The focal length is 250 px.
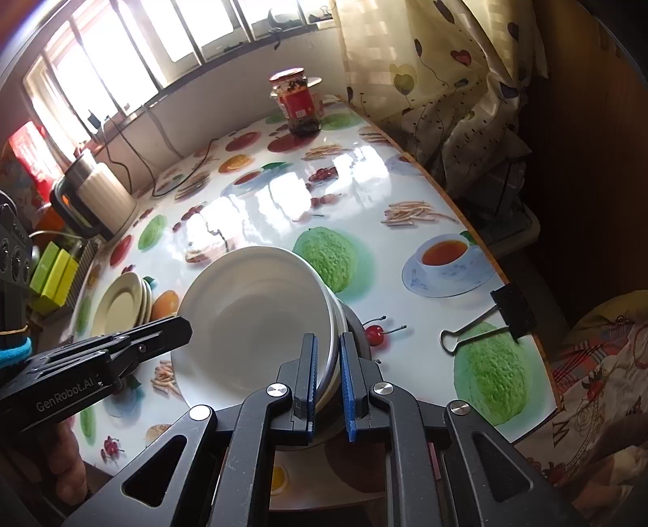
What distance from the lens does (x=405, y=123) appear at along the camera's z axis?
463 millimetres

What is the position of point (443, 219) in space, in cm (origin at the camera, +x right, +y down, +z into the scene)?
(13.1, -6.2, 24.6)

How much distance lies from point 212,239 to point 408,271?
26.6 centimetres

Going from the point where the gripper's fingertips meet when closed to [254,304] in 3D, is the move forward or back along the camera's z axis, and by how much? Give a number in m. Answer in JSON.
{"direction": "forward", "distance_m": 0.028}

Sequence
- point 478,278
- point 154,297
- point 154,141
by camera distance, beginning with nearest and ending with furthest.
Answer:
point 478,278 < point 154,297 < point 154,141

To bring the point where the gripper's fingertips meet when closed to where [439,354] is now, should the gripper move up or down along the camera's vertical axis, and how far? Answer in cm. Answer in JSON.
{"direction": "down", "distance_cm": 2.7}

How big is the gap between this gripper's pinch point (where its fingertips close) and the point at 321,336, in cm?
0.5

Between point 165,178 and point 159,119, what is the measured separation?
18.1cm

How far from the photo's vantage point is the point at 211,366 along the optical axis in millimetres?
148

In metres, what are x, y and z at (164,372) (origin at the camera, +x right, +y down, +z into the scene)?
(-0.190, 0.115, 0.238)

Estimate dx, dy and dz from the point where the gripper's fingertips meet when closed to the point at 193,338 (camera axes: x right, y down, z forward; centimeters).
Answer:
(-8.8, 0.6, 1.8)

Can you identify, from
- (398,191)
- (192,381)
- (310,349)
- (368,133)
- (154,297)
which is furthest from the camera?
(368,133)

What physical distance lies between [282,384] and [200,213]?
38.6 cm

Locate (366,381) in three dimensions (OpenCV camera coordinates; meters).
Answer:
(0.016, 0.038, 0.085)

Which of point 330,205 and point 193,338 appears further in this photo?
point 330,205

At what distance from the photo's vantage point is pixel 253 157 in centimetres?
43.6

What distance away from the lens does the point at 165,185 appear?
20.50 inches

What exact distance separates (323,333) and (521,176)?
733 mm

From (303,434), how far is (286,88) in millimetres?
468

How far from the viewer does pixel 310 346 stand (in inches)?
4.16

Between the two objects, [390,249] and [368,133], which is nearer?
[390,249]

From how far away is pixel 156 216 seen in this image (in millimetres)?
436

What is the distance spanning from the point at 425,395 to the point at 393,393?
0.397 ft

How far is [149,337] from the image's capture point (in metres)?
0.116

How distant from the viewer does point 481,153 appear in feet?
1.329

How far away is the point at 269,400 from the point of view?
0.072 metres
